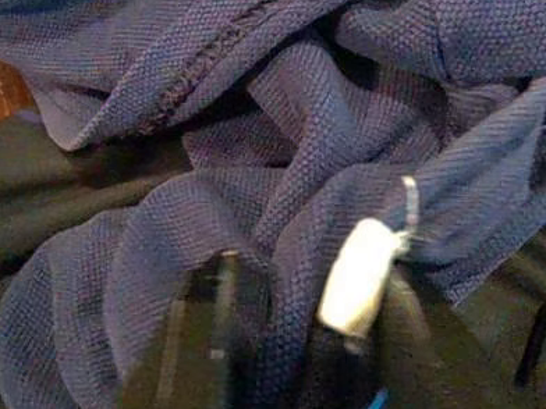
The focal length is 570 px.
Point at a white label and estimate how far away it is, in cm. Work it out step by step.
Pixel: (357, 276)
Edges: (340, 331), (378, 221)
Size in the image = sqrt((378 - 340)**2 + (331 - 221)**2) = 116 px
Actual size ~ 1.8 cm
Depth = focal length * actual size / size in the image = 570 * 1.8 / 116 = 8.8 cm
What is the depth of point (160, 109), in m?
0.119
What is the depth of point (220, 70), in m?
0.110
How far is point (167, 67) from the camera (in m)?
0.112
